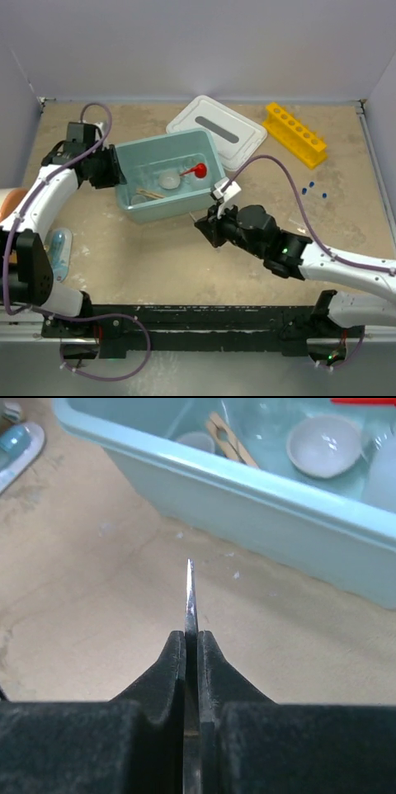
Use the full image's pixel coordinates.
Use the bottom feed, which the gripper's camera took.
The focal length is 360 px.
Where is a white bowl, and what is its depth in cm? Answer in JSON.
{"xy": [325, 445], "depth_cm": 34.2}
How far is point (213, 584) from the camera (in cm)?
32.5
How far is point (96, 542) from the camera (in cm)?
37.1
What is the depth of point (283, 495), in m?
0.192
